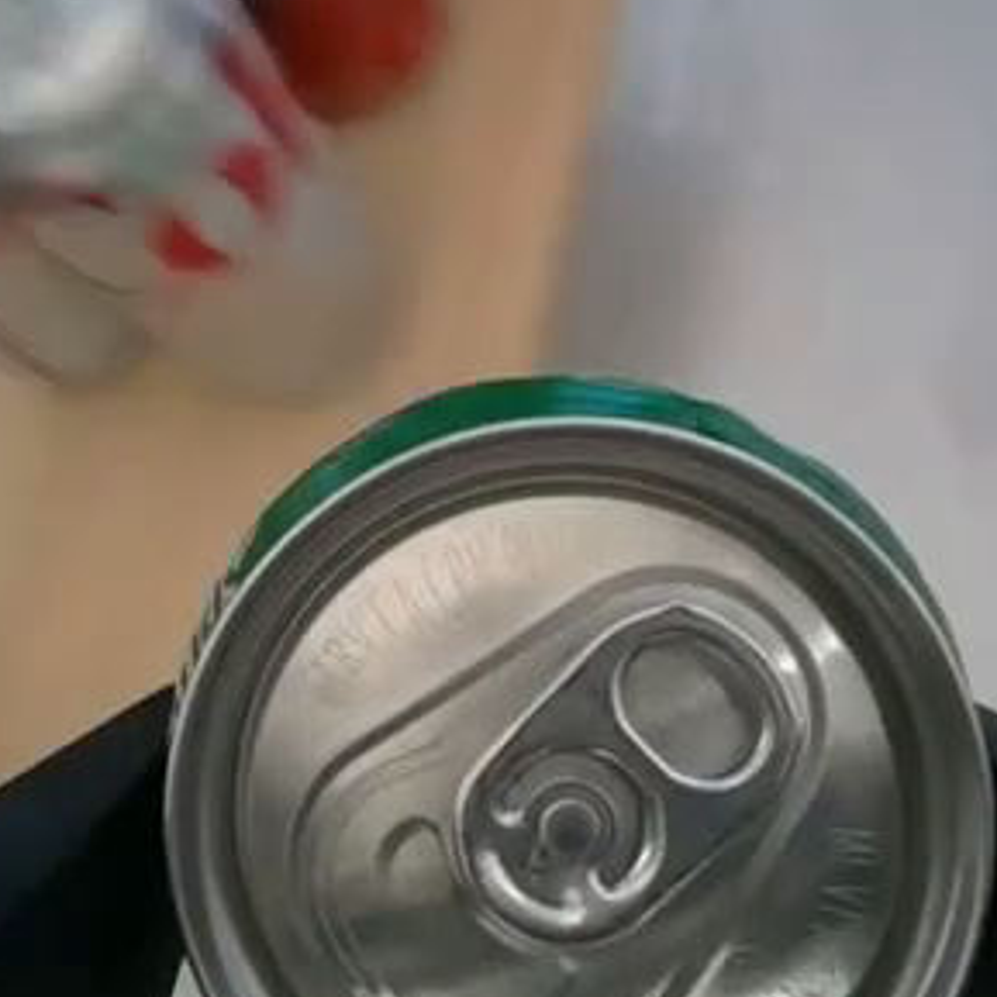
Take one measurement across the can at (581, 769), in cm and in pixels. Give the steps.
True size ~ 5.8 cm
Edges: (170, 769), (984, 769)
Apparent size = 984 - 170 = 814 px
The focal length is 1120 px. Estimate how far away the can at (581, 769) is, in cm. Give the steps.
Depth = focal length * true size / apparent size = 1120 * 5.8 / 814 = 8.0 cm
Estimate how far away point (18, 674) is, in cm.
31.7
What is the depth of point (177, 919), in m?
0.089
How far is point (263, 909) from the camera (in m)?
0.081
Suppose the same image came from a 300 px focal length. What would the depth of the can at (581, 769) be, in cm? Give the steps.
Depth = focal length * true size / apparent size = 300 * 5.8 / 814 = 2.1 cm
